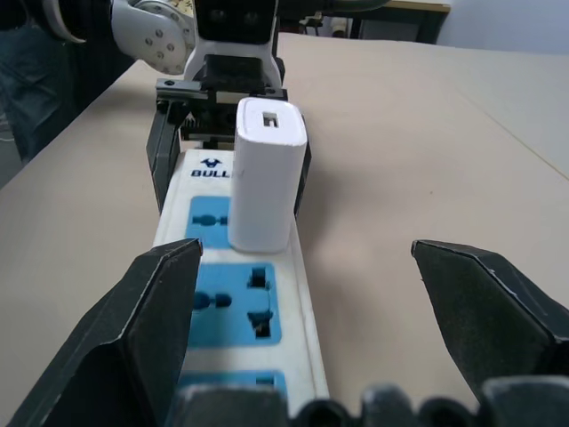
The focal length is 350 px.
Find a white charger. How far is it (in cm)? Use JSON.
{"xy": [271, 138], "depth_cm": 11.0}
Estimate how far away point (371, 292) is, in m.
0.157
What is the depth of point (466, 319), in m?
0.078
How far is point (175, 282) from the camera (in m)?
0.078
